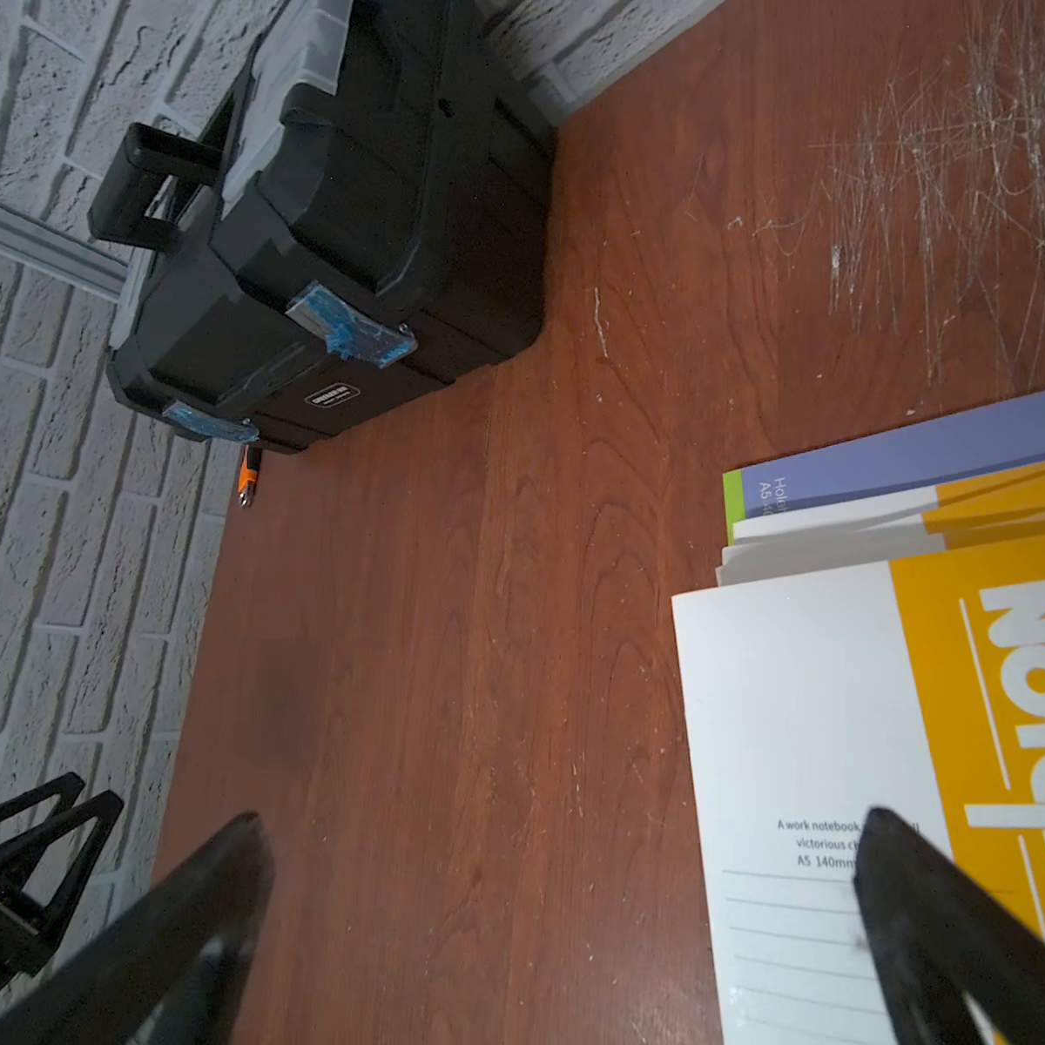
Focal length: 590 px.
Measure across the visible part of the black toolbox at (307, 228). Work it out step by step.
Real span: about 32.5 cm
Endpoints: (89, 228), (543, 228)
Apparent span = 543 - 89 = 454 px
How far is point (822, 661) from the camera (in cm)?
20.9
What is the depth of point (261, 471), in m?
0.705
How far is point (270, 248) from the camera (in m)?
0.326
